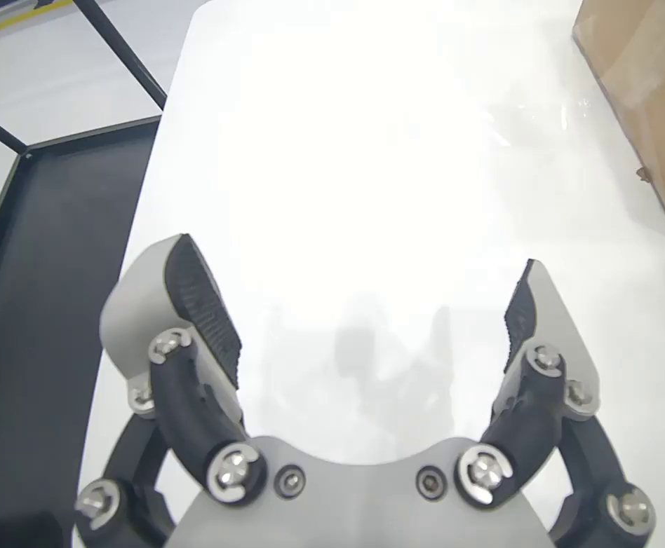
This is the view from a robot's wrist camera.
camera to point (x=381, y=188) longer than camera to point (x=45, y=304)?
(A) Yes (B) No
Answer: B
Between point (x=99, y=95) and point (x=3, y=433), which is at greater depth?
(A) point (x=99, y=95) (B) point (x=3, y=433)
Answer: A
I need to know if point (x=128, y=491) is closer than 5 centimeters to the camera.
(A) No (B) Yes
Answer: A
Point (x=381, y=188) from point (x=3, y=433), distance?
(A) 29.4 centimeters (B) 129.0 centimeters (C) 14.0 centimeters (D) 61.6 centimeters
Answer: D
